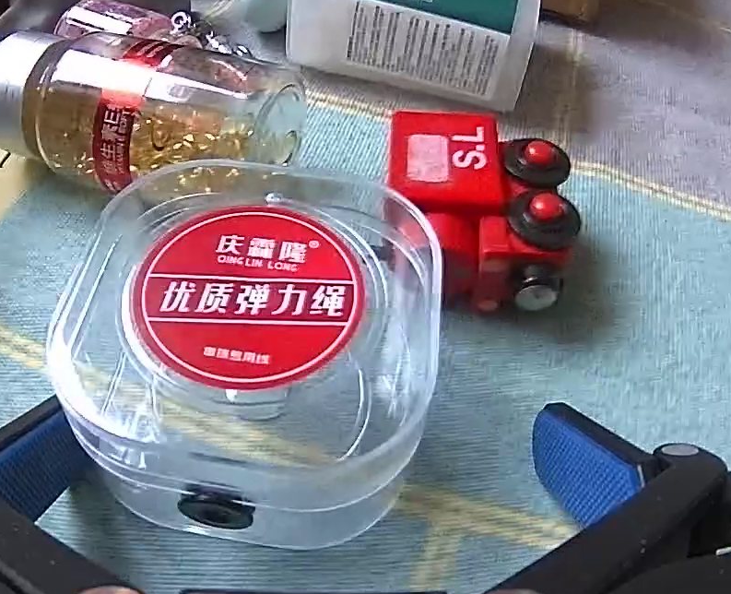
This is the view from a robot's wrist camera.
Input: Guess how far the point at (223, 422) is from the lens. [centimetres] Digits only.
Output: 11.6
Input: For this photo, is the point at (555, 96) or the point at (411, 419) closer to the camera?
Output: point at (411, 419)
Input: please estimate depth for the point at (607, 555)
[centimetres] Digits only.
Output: 6.8
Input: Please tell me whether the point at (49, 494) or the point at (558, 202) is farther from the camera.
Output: point at (558, 202)
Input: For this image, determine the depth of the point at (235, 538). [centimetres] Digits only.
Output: 13.6
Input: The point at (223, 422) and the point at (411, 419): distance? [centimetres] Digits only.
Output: 3.3
